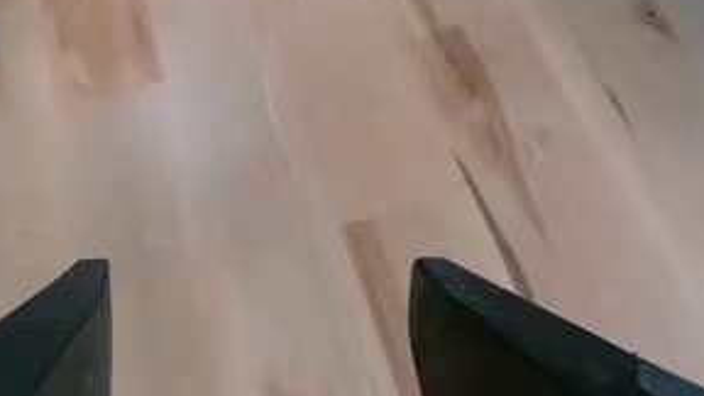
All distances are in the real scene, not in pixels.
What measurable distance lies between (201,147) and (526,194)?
0.359 feet

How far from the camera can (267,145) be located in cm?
28.0

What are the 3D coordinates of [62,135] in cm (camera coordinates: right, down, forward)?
(-10.8, -2.3, 28.6)

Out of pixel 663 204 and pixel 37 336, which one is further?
pixel 663 204

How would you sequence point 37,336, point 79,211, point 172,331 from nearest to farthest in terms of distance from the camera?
point 37,336 < point 172,331 < point 79,211

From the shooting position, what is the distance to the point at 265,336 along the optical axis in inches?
9.70

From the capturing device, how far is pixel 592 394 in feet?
0.251

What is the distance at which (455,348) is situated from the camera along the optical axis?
3.96 inches

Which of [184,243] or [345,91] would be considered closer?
[184,243]

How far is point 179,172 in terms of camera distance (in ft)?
0.905

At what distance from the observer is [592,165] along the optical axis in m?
0.270

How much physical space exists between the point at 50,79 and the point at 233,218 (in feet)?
0.331

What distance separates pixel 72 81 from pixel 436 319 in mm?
234

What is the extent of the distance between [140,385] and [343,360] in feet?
0.204

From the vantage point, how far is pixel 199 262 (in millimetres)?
259

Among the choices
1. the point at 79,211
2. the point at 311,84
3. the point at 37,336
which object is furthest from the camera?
the point at 311,84

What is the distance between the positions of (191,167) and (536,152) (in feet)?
0.376

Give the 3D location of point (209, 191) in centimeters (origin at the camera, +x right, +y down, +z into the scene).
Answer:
(-5.0, -0.2, 27.2)

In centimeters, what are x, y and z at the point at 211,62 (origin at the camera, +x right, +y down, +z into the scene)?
(-5.4, -5.2, 29.9)

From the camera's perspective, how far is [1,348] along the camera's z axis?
0.240ft

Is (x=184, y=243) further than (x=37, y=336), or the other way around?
(x=184, y=243)

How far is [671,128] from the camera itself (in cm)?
27.5
